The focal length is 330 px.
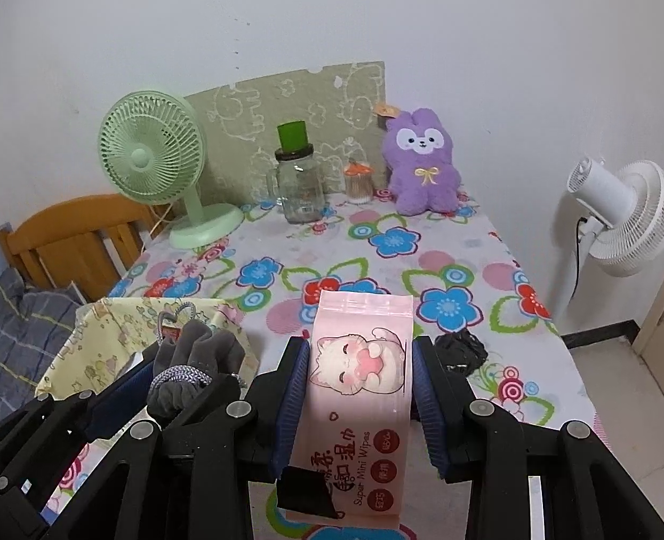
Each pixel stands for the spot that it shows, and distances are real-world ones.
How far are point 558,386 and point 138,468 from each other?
34.8 centimetres

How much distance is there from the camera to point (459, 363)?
0.897 feet

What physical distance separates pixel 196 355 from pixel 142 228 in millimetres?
835

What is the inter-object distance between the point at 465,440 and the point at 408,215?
0.556m

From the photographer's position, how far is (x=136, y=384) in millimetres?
130

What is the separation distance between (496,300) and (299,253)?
31.3cm

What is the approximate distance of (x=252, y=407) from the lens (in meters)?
0.081

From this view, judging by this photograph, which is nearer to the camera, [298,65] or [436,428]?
[436,428]

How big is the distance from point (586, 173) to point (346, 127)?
52.7 centimetres

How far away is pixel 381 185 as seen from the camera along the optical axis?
723mm

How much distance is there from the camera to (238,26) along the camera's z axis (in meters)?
0.529

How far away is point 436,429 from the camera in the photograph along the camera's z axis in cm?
7.7

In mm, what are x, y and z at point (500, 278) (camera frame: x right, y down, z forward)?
(231, 12, 411)

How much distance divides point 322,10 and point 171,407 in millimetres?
695

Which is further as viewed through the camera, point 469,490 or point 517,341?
point 517,341

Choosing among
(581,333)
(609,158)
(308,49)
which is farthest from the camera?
(581,333)

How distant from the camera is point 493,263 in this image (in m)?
0.442

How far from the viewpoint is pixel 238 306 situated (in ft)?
1.480

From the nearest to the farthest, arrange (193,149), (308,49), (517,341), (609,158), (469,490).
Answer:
(469,490)
(517,341)
(193,149)
(308,49)
(609,158)

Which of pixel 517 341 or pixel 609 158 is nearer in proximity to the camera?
pixel 517 341

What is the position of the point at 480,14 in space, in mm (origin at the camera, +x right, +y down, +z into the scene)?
(295, -531, 473)

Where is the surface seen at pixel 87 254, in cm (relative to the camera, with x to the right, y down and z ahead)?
(-79.1, -4.5, 84.5)

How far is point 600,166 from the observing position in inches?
19.42
